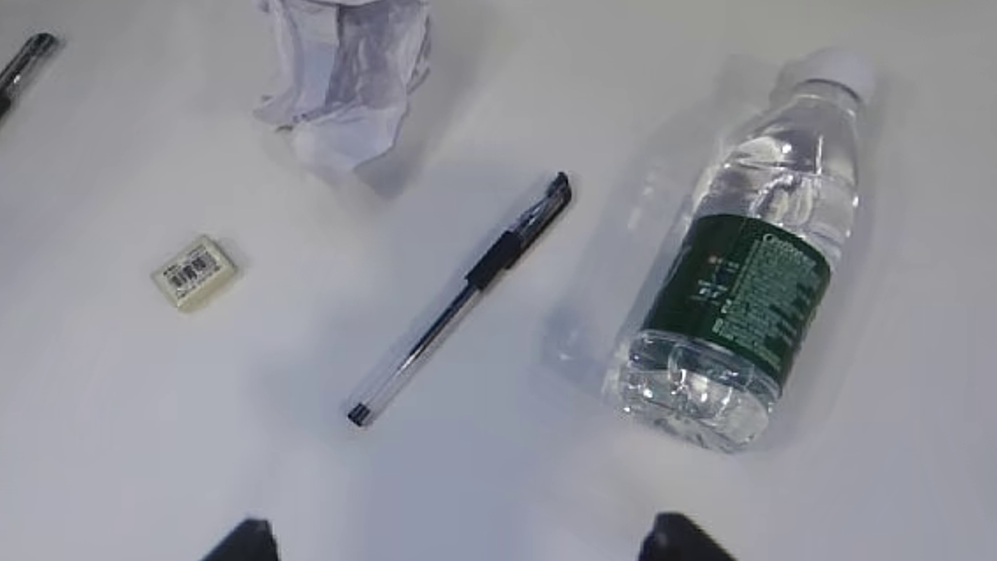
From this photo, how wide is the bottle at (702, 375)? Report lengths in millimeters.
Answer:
Looks like 58 mm.
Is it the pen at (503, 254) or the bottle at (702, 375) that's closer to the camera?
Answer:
That would be the bottle.
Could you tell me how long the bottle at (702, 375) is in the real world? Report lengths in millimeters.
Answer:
It comes to about 177 mm.
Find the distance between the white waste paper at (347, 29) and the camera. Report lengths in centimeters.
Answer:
Estimated at 39.9 cm.
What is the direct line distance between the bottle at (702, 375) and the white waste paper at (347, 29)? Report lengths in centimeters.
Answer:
About 22.5 cm apart.
